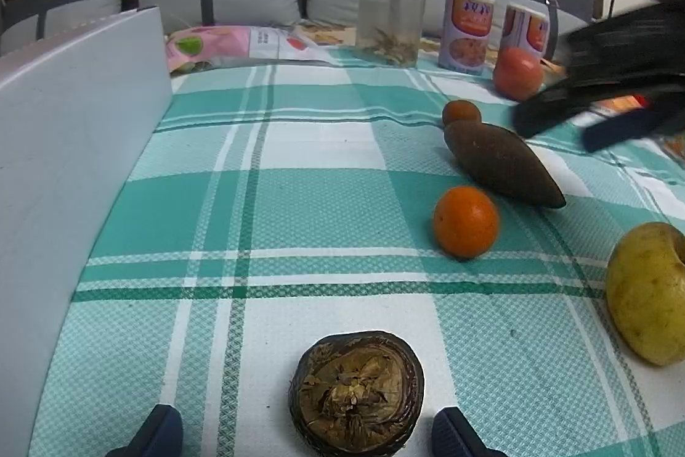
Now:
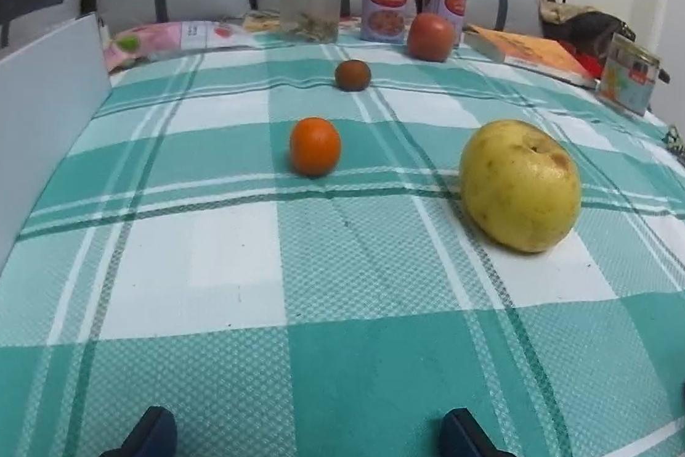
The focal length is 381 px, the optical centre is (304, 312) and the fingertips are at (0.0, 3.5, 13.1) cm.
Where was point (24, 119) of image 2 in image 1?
[80, 133]
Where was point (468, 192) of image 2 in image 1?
[625, 304]
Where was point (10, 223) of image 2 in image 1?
[64, 277]
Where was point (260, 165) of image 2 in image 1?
[396, 234]
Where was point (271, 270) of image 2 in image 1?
[447, 397]
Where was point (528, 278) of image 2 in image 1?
[662, 396]
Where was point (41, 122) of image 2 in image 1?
[100, 137]
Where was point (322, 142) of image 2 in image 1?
[480, 223]
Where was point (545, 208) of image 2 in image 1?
out of view
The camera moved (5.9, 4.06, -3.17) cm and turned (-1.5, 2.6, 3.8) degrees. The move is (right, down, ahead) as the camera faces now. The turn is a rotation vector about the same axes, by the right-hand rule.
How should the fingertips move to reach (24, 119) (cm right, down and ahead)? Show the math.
In image 1: (80, 133)
Lens distortion: too large to triangulate
Estimated depth ≈ 17.3 cm
Right of the camera ≈ -18.2 cm
Down from the camera ≈ -12.4 cm
Offset = (right, down, depth) - fingertips = (-18.2, -12.4, 17.3) - (0.0, 3.5, 13.1) = (-18.2, -15.9, 4.2) cm
Would closing now pinch that exact spot? no
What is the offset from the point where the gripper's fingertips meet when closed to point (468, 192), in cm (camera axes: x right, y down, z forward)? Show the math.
In image 1: (625, 304)
Lens distortion: too large to triangulate
Estimated depth ≈ 16.4 cm
Right of the camera ≈ 7.8 cm
Down from the camera ≈ -5.7 cm
Offset = (right, down, depth) - fingertips = (7.8, -5.7, 16.4) - (0.0, 3.5, 13.1) = (7.8, -9.2, 3.3) cm
Would closing now pinch that exact spot? no
